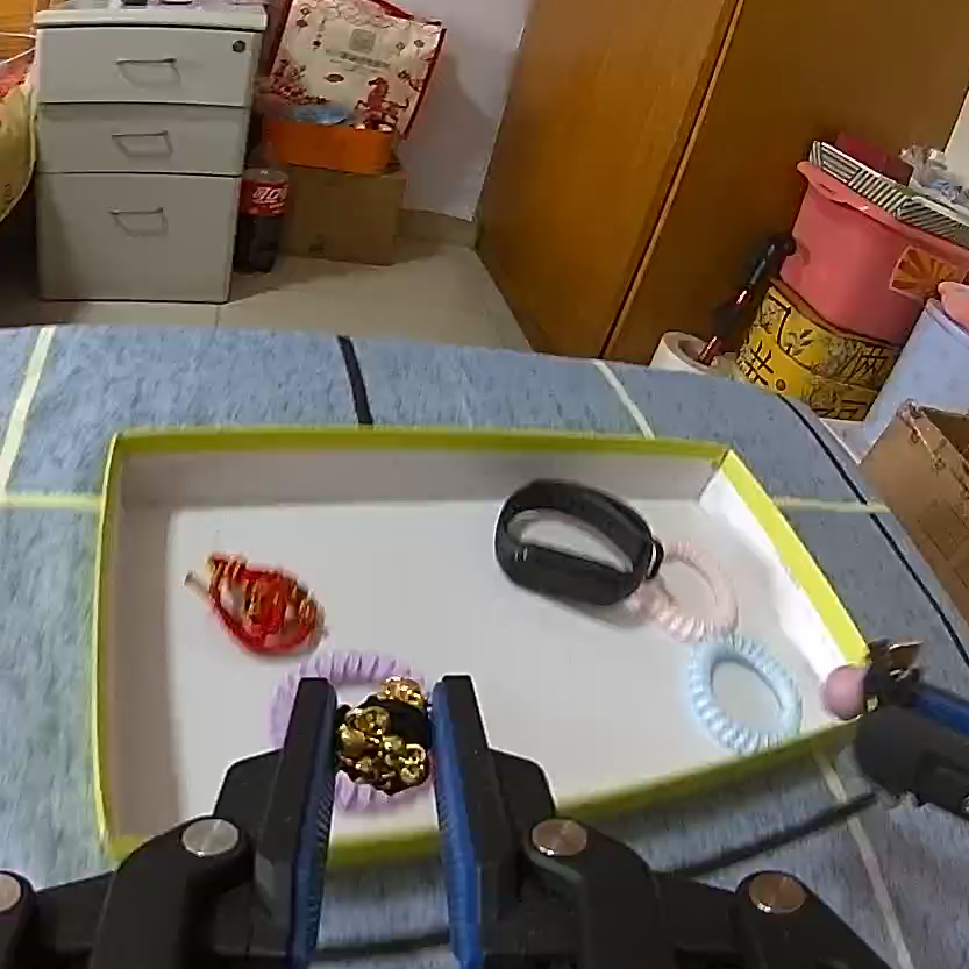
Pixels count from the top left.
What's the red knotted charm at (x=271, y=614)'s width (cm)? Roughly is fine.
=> approx. 3cm
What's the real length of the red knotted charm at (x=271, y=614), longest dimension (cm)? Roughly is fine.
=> approx. 4cm
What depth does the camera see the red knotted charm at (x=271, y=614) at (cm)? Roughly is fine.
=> approx. 23cm
